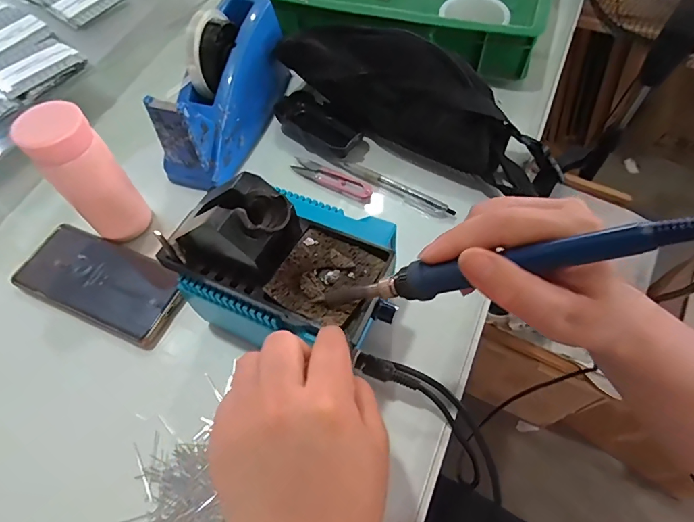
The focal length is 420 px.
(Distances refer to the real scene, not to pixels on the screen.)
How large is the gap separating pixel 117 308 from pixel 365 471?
0.295 metres

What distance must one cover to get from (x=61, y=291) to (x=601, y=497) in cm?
109.6

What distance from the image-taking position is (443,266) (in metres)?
0.225

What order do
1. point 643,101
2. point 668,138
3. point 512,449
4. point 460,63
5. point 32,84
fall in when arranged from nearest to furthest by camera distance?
point 460,63 → point 32,84 → point 512,449 → point 643,101 → point 668,138

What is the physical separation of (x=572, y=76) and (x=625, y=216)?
39.8 cm

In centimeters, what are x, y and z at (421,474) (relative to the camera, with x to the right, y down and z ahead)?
(5.7, 16.4, 32.3)

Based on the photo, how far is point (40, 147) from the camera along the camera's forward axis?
1.063ft

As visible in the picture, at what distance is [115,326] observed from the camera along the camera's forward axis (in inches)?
14.66

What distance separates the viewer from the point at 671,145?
4.199 ft

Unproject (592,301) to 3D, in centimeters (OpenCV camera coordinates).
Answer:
(11.7, 1.9, 20.1)

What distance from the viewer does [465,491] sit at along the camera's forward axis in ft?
1.621

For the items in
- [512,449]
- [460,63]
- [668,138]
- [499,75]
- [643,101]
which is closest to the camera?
[460,63]

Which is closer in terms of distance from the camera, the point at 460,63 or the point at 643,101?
the point at 460,63

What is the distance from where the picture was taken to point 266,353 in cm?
21.3

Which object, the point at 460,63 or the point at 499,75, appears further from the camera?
the point at 499,75

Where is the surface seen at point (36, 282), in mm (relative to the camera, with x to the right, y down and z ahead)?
(-291, 21, 395)

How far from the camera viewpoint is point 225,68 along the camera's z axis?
0.431 meters

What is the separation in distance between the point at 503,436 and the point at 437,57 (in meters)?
0.911

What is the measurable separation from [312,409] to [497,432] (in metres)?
0.984

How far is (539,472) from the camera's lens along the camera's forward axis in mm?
969

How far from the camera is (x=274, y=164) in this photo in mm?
482

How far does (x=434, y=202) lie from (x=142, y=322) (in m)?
0.307
